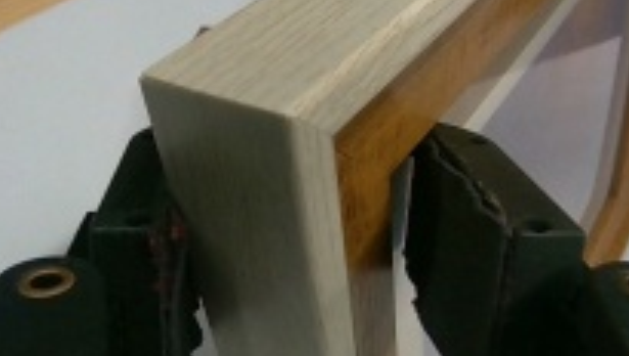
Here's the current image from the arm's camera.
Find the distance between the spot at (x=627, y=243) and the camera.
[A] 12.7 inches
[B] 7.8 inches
[A]

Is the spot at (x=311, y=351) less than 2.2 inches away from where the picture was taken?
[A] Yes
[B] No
[B]

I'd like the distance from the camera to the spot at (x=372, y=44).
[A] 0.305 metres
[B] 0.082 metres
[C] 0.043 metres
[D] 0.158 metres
[B]

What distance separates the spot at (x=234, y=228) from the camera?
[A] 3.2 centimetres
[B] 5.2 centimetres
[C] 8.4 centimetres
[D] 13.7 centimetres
[C]

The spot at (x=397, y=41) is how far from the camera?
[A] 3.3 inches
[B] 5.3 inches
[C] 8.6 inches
[A]

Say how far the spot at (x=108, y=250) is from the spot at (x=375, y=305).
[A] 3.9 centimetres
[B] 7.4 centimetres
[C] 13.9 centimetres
[A]

